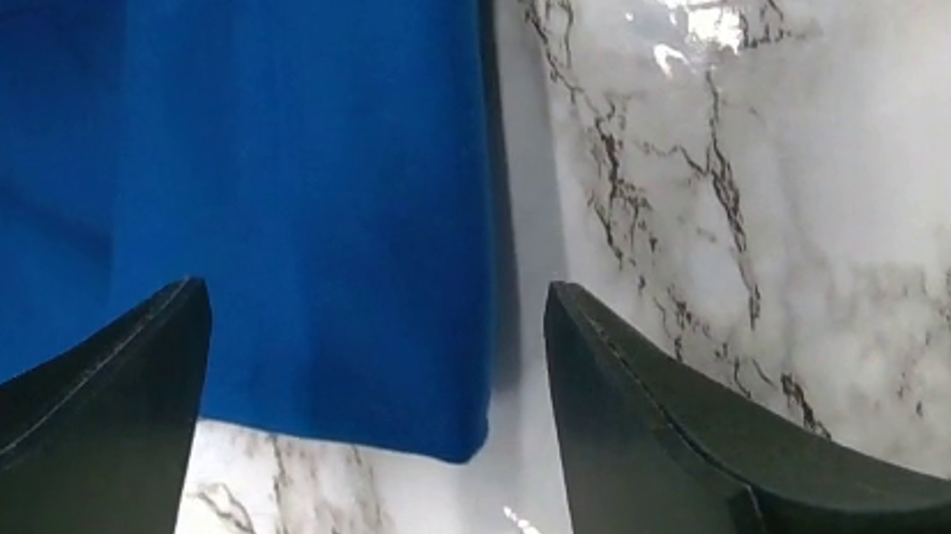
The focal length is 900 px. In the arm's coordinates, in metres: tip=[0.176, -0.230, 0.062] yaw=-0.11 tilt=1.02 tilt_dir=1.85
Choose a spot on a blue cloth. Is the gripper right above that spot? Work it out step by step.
Blue cloth: at (146, 40)
Spot straight below the gripper: (474, 290)
Error right in the picture: about -0.077 m
Error up in the picture: about 0.056 m
Picture right, in the arm's axes = (cos(yaw), sin(yaw)) = (cos(-0.11), sin(-0.11)) = (0.994, -0.110)
Picture up, in the arm's axes = (-sin(yaw), cos(yaw)) = (0.110, 0.994)
Move = error right * picture right + error up * picture up = -0.077 * (0.994, -0.110) + 0.056 * (0.110, 0.994) = (-0.070, 0.064) m
Target = tip + move = (0.176, -0.230) + (-0.070, 0.064) = (0.106, -0.166) m
Distance to move = sqrt((-0.070)^2 + 0.064^2) = 0.095 m
Lined up (within 0.02 m)? 0.095 >= 0.02, so no
